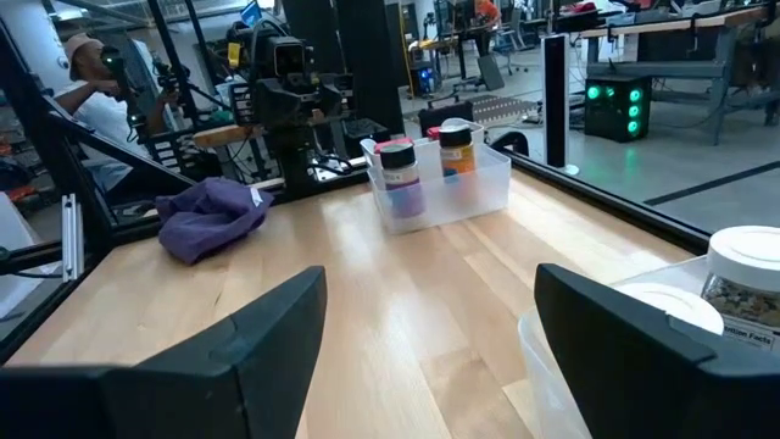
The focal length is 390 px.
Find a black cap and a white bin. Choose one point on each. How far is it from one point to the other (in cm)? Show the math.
Black cap: at (396, 154), depth ≈ 50.5 cm
White bin: at (464, 195), depth ≈ 53.9 cm
Gap in the image plane ≈ 10.7 cm
Depth gap = 53.9 - 50.5 = 3.4 cm
Distance = √(gap in the image plane² + depth gap²) = √(10.7² + 3.4²) = 11.2 cm
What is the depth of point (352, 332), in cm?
37.7
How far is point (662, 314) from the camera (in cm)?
7.5
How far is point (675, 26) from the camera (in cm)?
299.5
